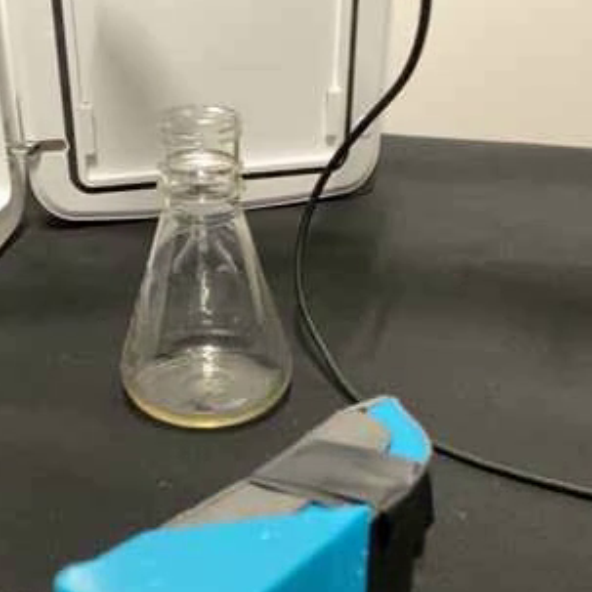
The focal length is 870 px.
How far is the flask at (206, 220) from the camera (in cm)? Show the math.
Physical span ≈ 13.8 cm
Opposite edges: (206, 106), (206, 426)
Span in pixels = 426 - 106 = 320 px
Depth = focal length × physical span / span in pixels = 870 × 13.8 / 320 = 37.5 cm
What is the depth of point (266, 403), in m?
0.394
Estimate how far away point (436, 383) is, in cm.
42.7
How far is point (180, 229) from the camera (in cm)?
37.2
